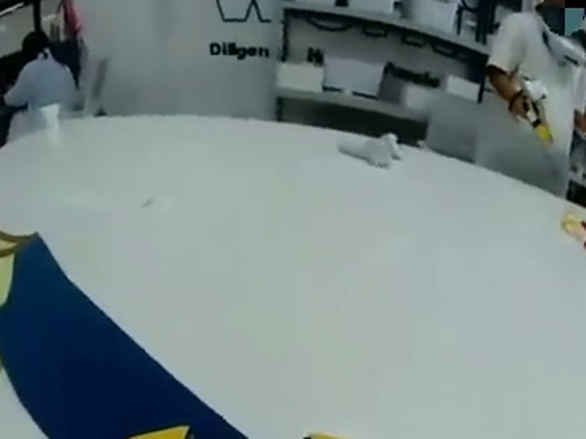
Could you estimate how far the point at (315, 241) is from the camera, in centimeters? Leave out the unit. 45.6
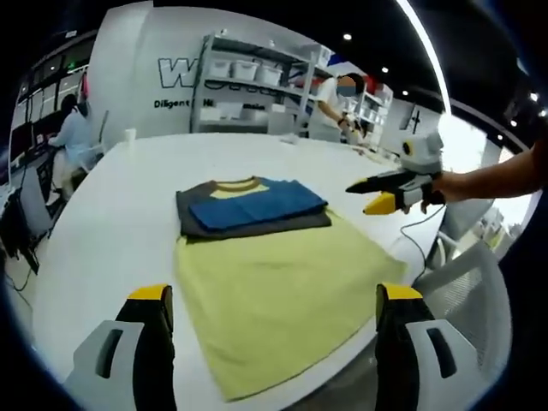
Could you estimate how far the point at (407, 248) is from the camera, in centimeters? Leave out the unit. 34.7
